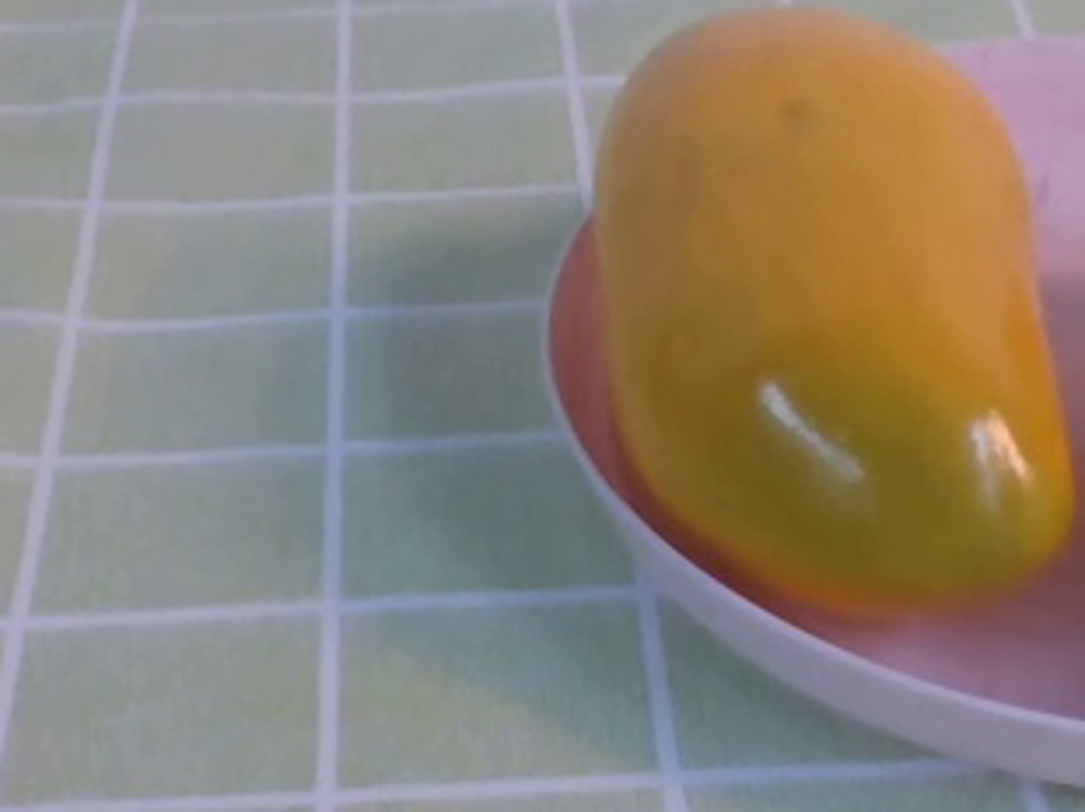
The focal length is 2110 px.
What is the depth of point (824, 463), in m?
0.277
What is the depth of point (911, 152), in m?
0.299
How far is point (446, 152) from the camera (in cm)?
42.1
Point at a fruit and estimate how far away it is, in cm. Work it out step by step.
Pixel: (824, 334)
Edge pixels: (607, 346), (1035, 279)
Size in the image = √((1035 − 607)² + (346 − 279)²) = 433 px
True size ≈ 6.1 cm
Depth = focal length × true size ÷ size in the image = 2110 × 6.1 ÷ 433 = 29.7 cm
